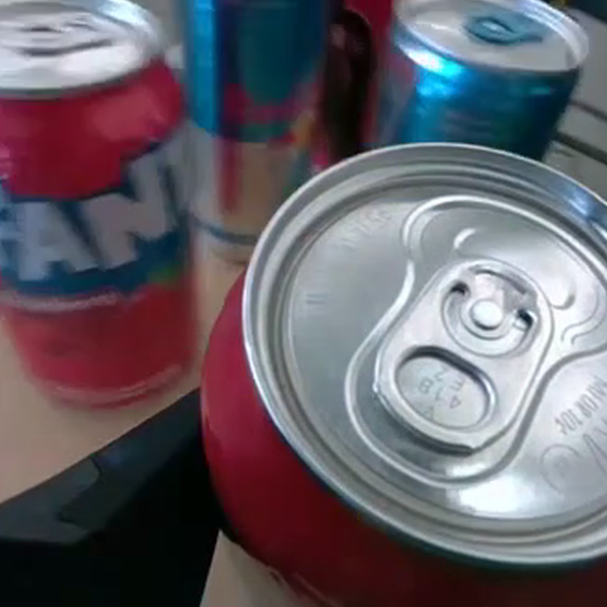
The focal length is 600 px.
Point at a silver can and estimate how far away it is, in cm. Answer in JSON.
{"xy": [487, 54], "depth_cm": 15.2}
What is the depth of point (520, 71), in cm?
14.9
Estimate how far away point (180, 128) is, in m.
0.156
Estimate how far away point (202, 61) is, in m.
0.208
